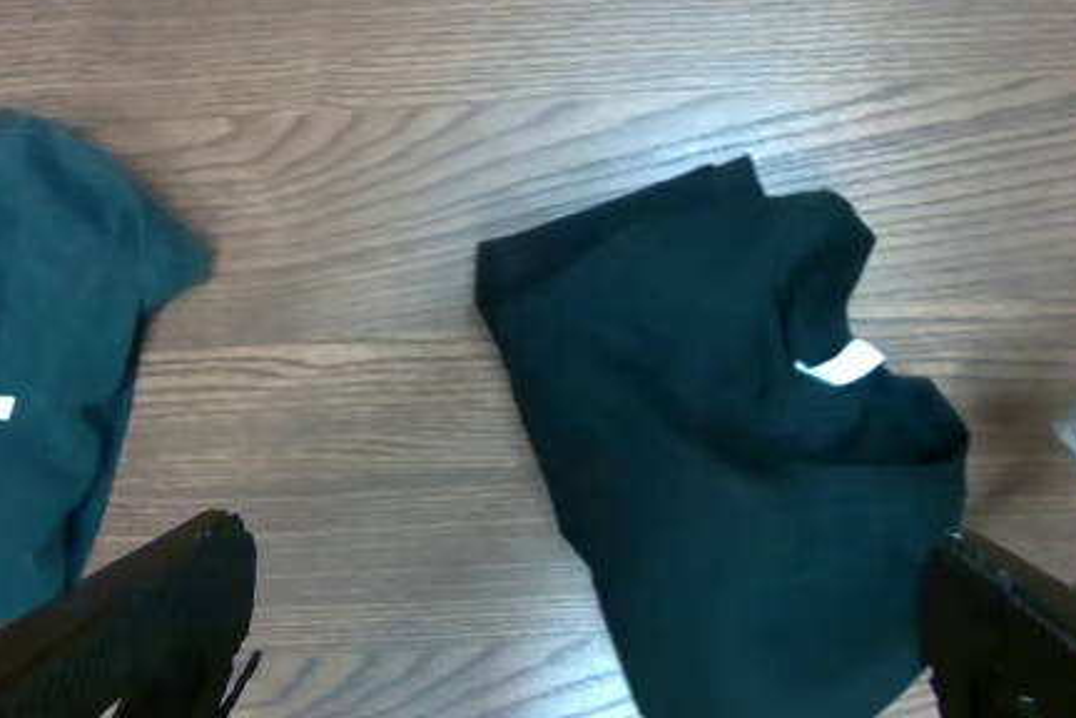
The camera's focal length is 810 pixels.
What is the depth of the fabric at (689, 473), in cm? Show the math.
Physical span ≈ 20.7 cm
Opposite edges: (558, 522), (932, 385)
Apparent span = √((932 − 558)² + (522 − 385)²) = 398 px
Depth = focal length × physical span ÷ apparent span = 810 × 20.7 ÷ 398 = 42.1 cm
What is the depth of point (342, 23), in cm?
43.6
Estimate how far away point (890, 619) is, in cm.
38.7
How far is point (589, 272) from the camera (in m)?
0.414
